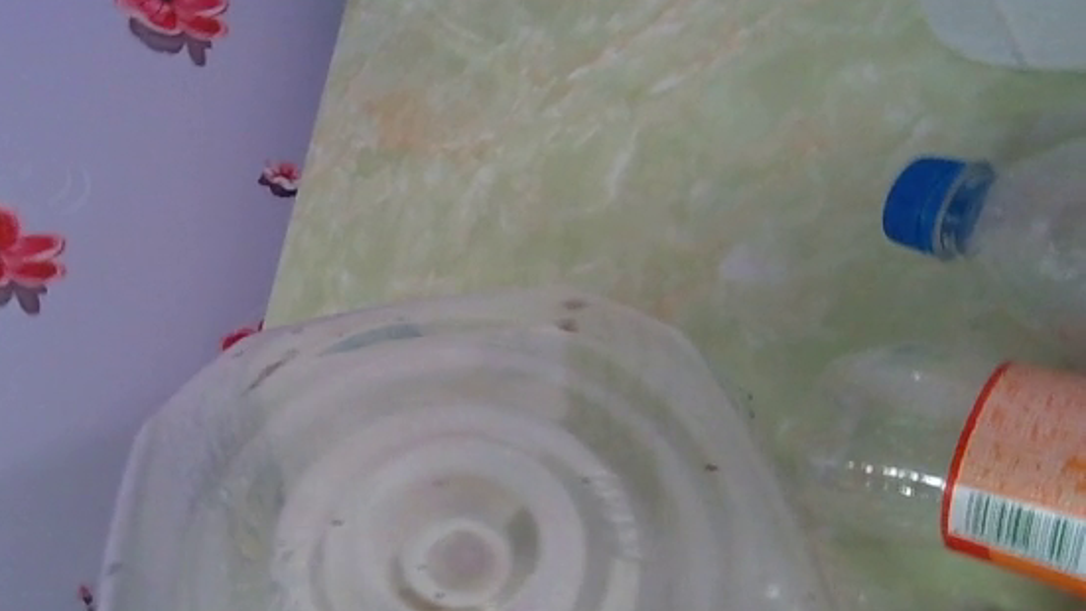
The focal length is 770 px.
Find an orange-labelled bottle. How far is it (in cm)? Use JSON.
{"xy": [1018, 474], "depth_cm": 19.4}
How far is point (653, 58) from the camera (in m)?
0.402
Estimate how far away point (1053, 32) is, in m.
0.238
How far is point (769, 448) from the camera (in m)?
0.307
